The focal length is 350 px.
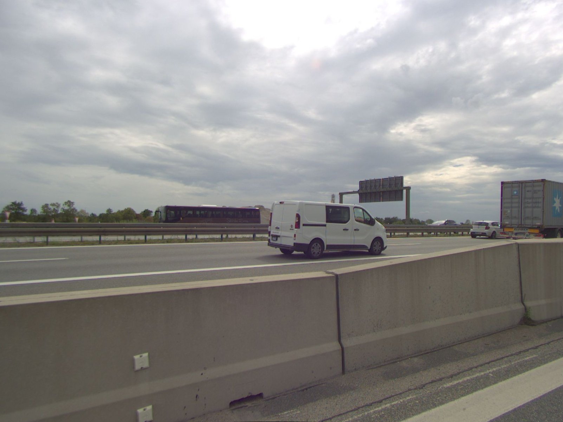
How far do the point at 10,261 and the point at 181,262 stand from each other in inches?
176

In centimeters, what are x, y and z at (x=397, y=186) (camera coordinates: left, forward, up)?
(-1971, 5930, 403)

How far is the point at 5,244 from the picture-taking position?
13412 millimetres

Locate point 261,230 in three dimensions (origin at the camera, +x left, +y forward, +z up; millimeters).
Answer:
(605, 10720, -581)

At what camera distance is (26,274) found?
7.54 m

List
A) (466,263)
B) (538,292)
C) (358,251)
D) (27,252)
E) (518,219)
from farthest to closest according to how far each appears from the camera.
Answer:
(518,219) > (358,251) > (27,252) > (538,292) > (466,263)

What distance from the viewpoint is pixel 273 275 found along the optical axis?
26.2 ft

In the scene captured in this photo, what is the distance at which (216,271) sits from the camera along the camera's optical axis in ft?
28.0

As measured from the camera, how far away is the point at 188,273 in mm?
8255

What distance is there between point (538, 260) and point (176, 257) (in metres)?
9.00

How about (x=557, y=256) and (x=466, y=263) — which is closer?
(x=466, y=263)

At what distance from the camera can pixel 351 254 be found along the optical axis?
12828 mm

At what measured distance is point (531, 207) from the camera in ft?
68.5

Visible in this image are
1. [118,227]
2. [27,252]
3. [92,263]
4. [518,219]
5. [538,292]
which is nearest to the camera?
[538,292]

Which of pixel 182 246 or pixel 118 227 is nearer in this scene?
pixel 182 246

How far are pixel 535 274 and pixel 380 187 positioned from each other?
59.0m

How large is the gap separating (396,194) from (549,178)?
3824cm

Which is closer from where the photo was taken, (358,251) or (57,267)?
(57,267)

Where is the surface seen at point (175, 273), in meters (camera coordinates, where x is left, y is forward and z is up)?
(2.48, 8.10, -1.41)

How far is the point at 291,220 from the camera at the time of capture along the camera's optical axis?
446 inches

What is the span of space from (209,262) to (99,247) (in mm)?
5937

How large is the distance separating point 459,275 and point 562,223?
25583mm

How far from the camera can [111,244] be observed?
14178 millimetres
